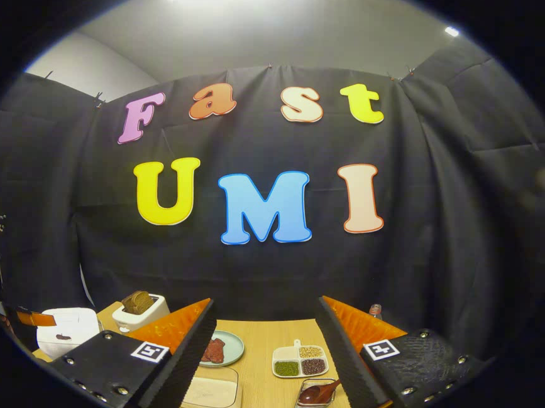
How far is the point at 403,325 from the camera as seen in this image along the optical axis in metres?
0.56

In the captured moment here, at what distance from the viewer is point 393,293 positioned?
24.95 inches

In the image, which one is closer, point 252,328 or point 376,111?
point 252,328

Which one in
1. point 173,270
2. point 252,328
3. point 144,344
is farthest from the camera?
point 173,270

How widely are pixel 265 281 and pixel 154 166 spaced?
69.4 cm

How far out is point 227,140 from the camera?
752mm

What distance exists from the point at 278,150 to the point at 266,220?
0.30m

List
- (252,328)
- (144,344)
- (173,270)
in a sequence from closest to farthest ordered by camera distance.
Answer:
(144,344) < (252,328) < (173,270)

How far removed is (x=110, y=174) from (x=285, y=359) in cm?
108.7

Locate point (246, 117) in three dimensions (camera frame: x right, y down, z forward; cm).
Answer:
(-10.6, -41.0, 76.5)

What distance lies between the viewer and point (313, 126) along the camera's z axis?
2.513 feet

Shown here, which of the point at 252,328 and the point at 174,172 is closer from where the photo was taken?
the point at 252,328

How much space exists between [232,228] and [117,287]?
698 millimetres

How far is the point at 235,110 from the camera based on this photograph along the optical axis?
2.523ft

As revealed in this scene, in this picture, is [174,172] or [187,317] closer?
[187,317]

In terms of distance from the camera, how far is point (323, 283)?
699 mm

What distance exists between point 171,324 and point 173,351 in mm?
31

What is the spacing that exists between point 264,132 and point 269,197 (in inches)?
11.87

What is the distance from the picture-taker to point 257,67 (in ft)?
2.66

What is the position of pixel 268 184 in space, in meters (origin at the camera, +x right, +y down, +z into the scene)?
(-0.014, -0.083, 0.740)

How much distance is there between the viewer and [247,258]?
28.14 inches

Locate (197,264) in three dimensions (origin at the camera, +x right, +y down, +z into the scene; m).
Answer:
(-0.292, 0.265, 0.710)

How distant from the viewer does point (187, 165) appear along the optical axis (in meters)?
0.73
